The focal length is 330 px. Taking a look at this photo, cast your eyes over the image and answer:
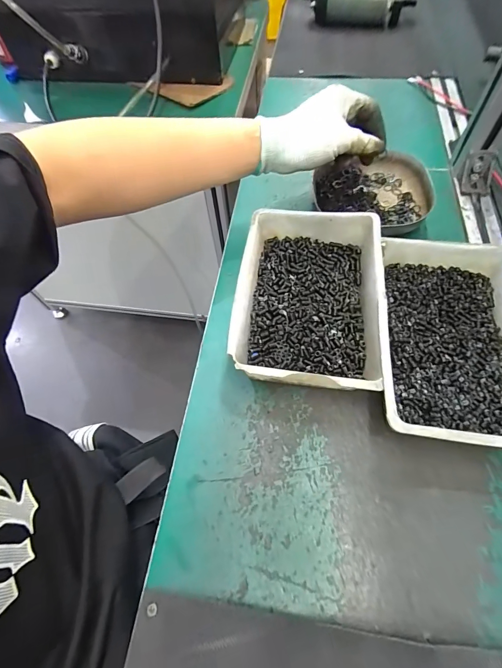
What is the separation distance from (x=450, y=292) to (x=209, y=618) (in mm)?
362

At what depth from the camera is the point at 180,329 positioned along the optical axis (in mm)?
1201

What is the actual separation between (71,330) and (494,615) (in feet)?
4.198

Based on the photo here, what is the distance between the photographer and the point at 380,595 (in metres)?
0.249

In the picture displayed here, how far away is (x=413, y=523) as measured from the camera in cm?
26.9

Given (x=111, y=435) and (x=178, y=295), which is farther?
(x=178, y=295)

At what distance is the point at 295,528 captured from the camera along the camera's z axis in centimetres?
27.2

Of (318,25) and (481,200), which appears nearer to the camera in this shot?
(481,200)

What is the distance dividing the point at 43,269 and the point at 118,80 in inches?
20.69

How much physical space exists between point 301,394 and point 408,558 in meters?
0.152

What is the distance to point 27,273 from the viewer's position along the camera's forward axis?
10.40 inches

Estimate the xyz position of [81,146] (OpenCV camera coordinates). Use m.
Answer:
(-0.145, -0.162, 0.286)

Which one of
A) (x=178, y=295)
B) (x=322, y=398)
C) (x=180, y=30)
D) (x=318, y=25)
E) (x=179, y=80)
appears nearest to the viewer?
(x=322, y=398)

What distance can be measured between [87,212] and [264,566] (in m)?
0.352

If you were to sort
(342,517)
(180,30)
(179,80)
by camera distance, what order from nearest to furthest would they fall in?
(342,517)
(180,30)
(179,80)

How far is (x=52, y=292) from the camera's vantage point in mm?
1058

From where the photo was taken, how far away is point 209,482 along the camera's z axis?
0.294 metres

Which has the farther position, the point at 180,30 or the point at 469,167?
the point at 180,30

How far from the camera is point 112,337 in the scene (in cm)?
120.8

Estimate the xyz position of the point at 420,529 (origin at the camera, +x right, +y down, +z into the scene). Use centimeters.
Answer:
(13.6, 15.7, 26.7)

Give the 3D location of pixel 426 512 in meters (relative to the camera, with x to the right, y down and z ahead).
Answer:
(0.143, 0.146, 0.271)

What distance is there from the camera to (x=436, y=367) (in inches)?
12.05

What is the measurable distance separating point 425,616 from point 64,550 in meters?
0.286
